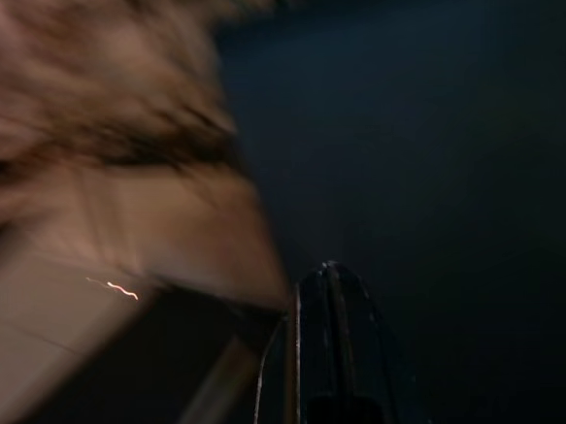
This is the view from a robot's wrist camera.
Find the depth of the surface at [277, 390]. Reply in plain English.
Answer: From the viewpoint of this photo, the surface at [277, 390] is 0.074 m away.
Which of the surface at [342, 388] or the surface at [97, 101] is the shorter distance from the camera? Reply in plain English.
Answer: Between the surface at [342, 388] and the surface at [97, 101], the one that comes first in depth is the surface at [342, 388].
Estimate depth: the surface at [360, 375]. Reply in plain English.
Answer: The surface at [360, 375] appears at a camera distance of 0.072 m.
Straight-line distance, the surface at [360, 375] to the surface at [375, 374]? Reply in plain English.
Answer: Measured in 3D, the distance from the surface at [360, 375] to the surface at [375, 374] is 0.003 m.
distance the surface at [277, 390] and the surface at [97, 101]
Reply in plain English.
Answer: The distance of the surface at [277, 390] from the surface at [97, 101] is about 0.879 m.
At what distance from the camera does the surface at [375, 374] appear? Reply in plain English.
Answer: The surface at [375, 374] has a depth from the camera of 0.072 m.
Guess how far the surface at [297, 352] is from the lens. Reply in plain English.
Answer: Seen from the camera, the surface at [297, 352] lies at a depth of 0.079 m.
